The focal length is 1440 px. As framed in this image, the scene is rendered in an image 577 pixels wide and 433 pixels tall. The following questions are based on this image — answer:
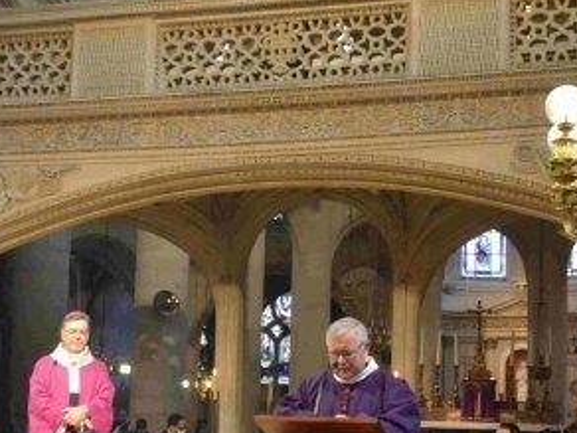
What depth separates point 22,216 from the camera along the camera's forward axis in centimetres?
1205

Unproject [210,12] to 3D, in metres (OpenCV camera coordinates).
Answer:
(-0.64, -1.67, 11.82)

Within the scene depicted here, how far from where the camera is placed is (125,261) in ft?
86.9

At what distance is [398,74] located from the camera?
1127 cm

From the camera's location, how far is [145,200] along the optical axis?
1203 centimetres

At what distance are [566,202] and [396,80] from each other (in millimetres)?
3007

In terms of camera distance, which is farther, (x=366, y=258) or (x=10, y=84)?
(x=366, y=258)

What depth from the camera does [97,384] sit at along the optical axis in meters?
7.93

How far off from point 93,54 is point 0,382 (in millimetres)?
9336

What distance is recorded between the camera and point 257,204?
51.1ft

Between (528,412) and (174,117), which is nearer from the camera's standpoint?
(174,117)

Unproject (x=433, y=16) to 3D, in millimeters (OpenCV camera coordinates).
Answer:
(1137, -1562, 11275)

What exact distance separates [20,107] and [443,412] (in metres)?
6.60

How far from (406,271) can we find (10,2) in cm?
544

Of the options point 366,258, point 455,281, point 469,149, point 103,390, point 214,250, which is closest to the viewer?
point 103,390

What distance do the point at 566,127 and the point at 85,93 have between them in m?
5.17

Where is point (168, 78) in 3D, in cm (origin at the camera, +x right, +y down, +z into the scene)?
(-99, -115, 1194)

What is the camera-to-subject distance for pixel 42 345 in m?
17.6

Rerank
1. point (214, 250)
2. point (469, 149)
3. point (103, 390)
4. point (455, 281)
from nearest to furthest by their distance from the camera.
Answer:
point (103, 390) → point (469, 149) → point (214, 250) → point (455, 281)

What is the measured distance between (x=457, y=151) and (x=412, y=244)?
200 inches

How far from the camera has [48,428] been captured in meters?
7.84

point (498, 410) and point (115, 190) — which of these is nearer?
point (115, 190)

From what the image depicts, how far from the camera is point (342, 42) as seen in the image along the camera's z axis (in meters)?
11.6
